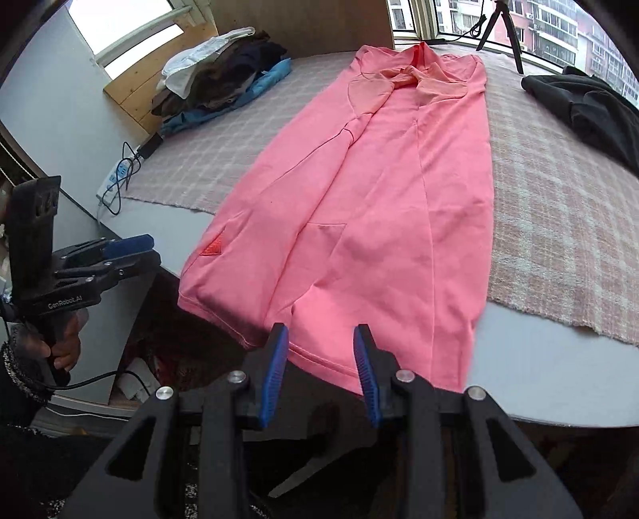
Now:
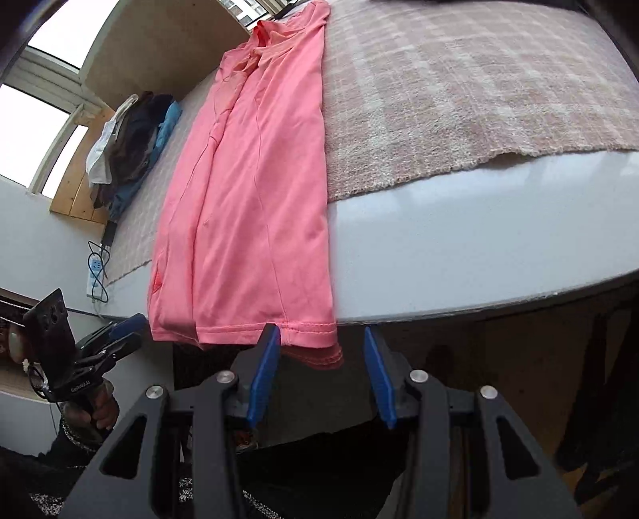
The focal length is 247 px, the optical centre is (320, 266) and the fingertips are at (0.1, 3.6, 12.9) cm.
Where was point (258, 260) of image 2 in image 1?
[416, 320]
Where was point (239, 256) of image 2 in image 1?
[382, 299]
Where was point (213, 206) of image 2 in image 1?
[340, 215]
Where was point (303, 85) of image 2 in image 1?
[475, 156]
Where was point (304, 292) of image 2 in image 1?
[457, 373]
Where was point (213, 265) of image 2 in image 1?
[327, 284]
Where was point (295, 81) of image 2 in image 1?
[467, 144]
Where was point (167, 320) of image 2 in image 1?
[215, 300]
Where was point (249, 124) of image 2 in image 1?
[407, 153]
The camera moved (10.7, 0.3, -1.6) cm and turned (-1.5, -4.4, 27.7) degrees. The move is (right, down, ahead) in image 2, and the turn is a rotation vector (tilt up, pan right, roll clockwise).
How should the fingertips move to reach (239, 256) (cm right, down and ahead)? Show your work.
In image 1: (382, 299)
Lens distortion: small
Corrected for the turn = (382, 299) rotated by (1.5, 4.4, -27.7) degrees = (409, 256)
Disparity in x = 409 − 239 = 170 px
Pixels from centre = 409 − 320 = 89 px
Depth = (focal length × move right − pixels from centre × move ahead) ÷ disparity = (247 × 10.7 − 89 × (-1.6)) ÷ 170 = (2642.9 − (-142.4)) ÷ 170 = 2785.3 ÷ 170 = 16.4 cm
Right of the camera = (x − centre x) × depth ÷ focal length = (239 − 320) × 16.4 ÷ 247 = -5.4 cm
Down from the camera = (y − centre y) × depth ÷ focal length = (256 − 266) × 16.4 ÷ 247 = -0.7 cm
From the fingertips = (right, down, depth) − fingertips = (-5.4, -0.7, 16.4) − (0.1, 3.6, 12.9) = (-5.5, -4.3, 3.5) cm
Would closing now pinch that exact spot? no
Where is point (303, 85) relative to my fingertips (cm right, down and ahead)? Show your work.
In image 1: (475, 156)
Lens distortion: too large to triangulate
Depth ≈ 18.4 cm
Right of the camera ≈ -1.5 cm
Down from the camera ≈ -16.8 cm
From the fingertips = (right, down, depth) − fingertips = (-1.5, -16.8, 18.4) − (0.1, 3.6, 12.9) = (-1.6, -20.4, 5.5) cm
Would closing now pinch that exact spot? no
